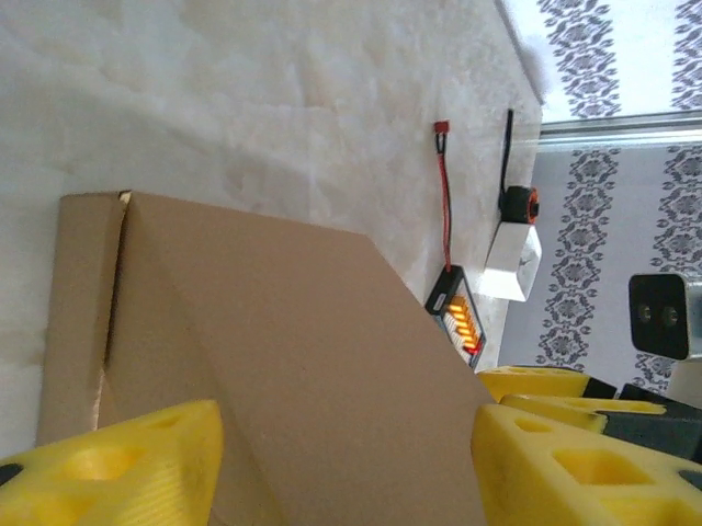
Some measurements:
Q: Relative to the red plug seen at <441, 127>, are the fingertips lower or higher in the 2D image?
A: In the 2D image, the fingertips appear lower than the red plug seen at <441, 127>.
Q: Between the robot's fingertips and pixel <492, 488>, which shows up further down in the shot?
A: Pixel <492, 488> is further down in the shot.
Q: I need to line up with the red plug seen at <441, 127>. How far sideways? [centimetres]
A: 8.9 cm right, approximately.
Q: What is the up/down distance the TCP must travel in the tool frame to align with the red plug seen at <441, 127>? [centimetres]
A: Target offset 1.2 cm up.
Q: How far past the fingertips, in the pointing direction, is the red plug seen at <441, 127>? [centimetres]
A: 35.4 cm along the approach axis.
